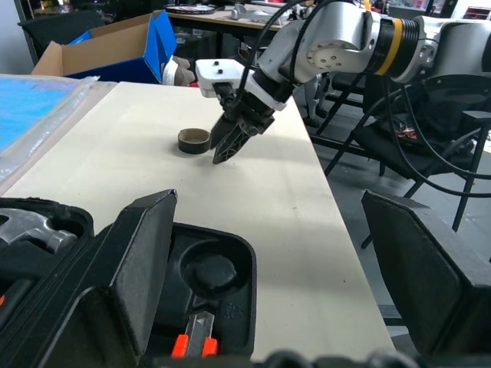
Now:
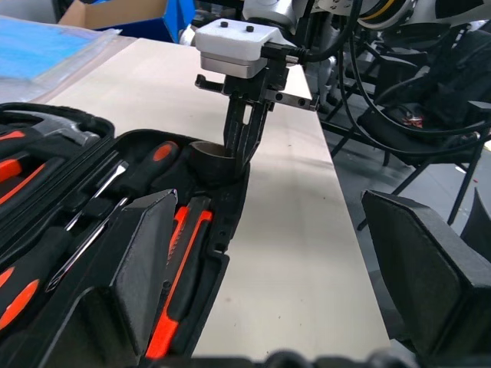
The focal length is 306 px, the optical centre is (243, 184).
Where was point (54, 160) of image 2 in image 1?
[18, 285]
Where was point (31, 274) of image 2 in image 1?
out of view
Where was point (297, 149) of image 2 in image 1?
[304, 211]
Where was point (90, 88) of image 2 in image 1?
[66, 155]
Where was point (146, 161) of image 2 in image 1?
hidden
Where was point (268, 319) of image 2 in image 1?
out of view
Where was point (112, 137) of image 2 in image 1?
[91, 233]
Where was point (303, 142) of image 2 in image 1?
[309, 201]
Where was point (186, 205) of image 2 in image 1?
[186, 326]
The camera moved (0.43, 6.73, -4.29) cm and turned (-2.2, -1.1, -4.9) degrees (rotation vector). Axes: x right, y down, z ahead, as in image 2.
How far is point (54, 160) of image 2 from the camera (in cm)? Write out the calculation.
Same point in image 1: (18, 285)
Lens distortion: small
With the camera's turn undone = (18, 285) rotated by (2.2, 1.1, 4.9) degrees = (22, 252)
Shift in y = 252 - 160 = 92 px
Pixels from centre = 252 - 184 = 68 px
Depth = (focal length * move down - pixels from centre * move ahead) / shift = (306 * 6.73 - 68 * (-4.29)) / 92 = (2059.38 - (-291.72)) / 92 = 2351.1 / 92 = 25.6 cm
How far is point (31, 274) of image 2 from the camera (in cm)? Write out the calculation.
Same point in image 1: out of view, so can't triangulate
Depth by eye ~ 17.8 cm
